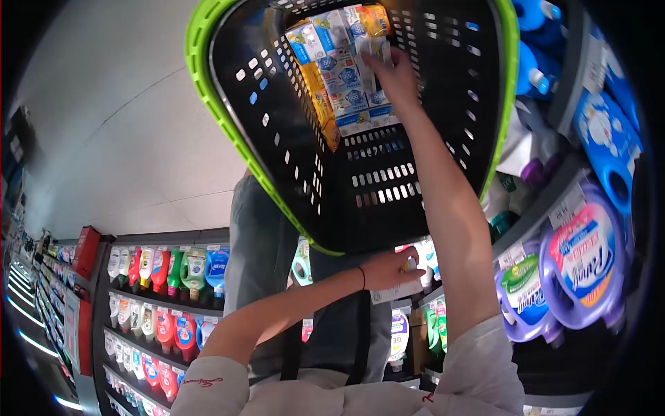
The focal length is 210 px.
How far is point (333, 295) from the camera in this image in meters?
0.321

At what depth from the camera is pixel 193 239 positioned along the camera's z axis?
122.2cm

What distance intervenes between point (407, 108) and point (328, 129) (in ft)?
1.004

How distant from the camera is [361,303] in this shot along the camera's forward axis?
1.292 feet

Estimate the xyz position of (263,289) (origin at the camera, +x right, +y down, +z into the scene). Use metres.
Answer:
(-0.104, 0.146, 0.344)

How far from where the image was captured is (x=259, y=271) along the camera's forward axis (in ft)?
1.125

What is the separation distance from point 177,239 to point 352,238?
53.32 inches

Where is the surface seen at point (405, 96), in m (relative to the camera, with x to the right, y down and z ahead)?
(0.123, -0.163, 0.271)

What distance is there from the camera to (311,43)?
37.7cm

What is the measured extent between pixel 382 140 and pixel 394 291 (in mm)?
420

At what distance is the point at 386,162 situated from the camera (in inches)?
20.68

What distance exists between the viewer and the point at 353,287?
32.6cm

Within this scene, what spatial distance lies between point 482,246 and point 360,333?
11.76 inches

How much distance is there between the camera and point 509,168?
31.9cm

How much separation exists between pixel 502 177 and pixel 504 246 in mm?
278

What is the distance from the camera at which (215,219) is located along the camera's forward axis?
1047 mm

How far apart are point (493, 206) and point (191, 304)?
1659 mm

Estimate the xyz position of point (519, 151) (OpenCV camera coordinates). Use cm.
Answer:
(41.5, -11.5, 29.2)
